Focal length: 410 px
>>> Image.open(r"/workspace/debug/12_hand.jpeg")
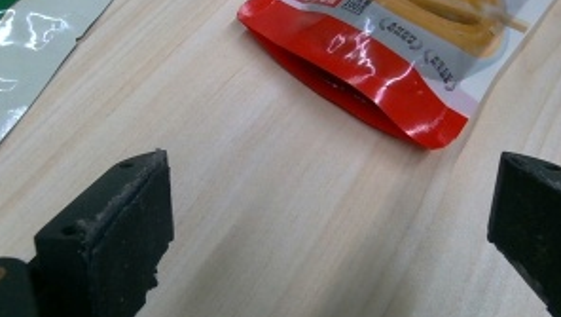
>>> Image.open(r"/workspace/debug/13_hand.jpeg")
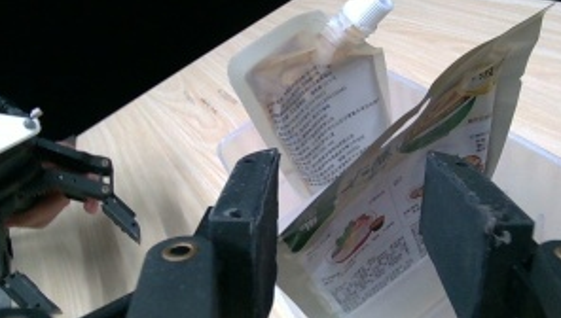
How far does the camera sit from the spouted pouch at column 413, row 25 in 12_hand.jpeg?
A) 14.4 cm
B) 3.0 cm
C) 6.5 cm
A) 14.4 cm
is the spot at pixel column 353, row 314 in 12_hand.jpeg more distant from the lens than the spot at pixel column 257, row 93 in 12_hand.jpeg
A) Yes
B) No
B) No
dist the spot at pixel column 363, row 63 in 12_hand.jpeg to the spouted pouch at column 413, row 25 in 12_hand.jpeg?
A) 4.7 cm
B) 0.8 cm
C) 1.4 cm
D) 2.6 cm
D) 2.6 cm
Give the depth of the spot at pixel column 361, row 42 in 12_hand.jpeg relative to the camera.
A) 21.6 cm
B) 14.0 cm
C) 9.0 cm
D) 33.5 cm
B) 14.0 cm
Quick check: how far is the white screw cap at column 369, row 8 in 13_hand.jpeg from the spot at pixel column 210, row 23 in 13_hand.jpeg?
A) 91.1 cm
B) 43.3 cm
A) 91.1 cm
